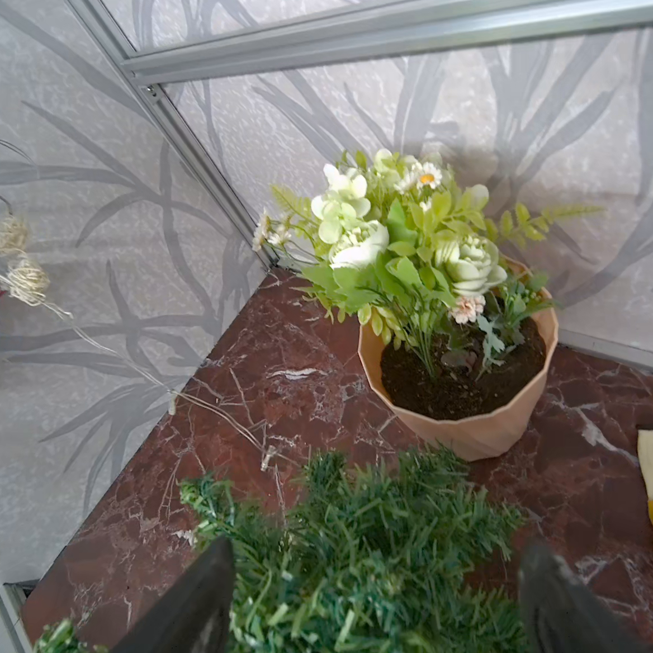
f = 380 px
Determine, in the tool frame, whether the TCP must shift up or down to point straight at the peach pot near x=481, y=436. down
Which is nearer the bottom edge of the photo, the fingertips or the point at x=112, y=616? the point at x=112, y=616
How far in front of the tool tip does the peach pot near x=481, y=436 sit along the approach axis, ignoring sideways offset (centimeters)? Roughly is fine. about 23 centimeters
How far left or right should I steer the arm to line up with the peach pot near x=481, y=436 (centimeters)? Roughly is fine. 10 centimeters to the right
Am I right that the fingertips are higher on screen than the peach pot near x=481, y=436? no
